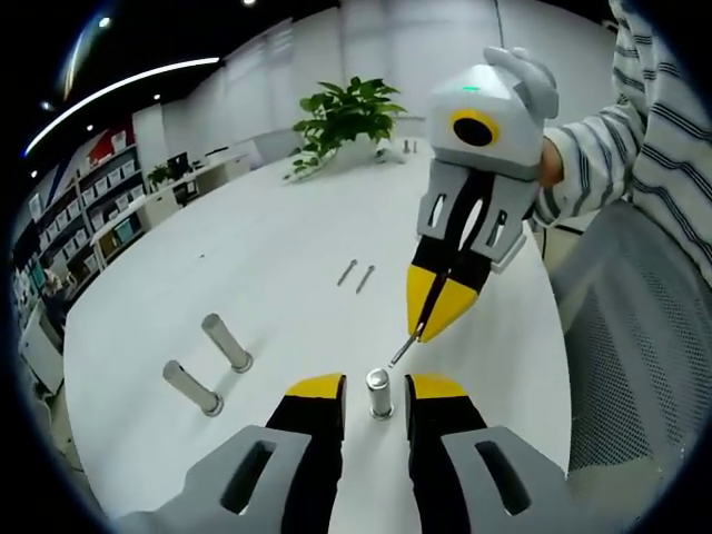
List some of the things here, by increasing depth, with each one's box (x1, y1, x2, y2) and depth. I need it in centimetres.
1. silver metal cylinder: [366, 368, 394, 419]; 12.3 cm
2. silver metal cylinder: [162, 360, 224, 416]; 15.0 cm
3. silver metal cylinder: [201, 314, 253, 373]; 18.7 cm
4. green potted plant: [293, 77, 406, 179]; 68.0 cm
5. gray mesh chair: [253, 129, 304, 165]; 125.3 cm

